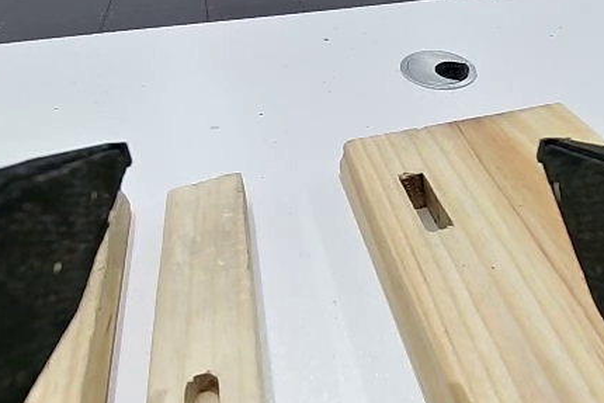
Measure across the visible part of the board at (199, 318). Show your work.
Physical size ~ 3.9 cm
Opposite edges: (155, 318), (257, 318)
Size in the image = 257 - 155 = 102 px
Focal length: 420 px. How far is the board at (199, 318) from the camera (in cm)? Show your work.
Depth = focal length * physical size / size in the image = 420 * 3.9 / 102 = 16.1 cm
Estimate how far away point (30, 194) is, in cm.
6.7
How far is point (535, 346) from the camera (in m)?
0.154
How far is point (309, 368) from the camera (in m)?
0.169
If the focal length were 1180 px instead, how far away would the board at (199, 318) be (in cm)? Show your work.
Depth = focal length * physical size / size in the image = 1180 * 3.9 / 102 = 45.1 cm
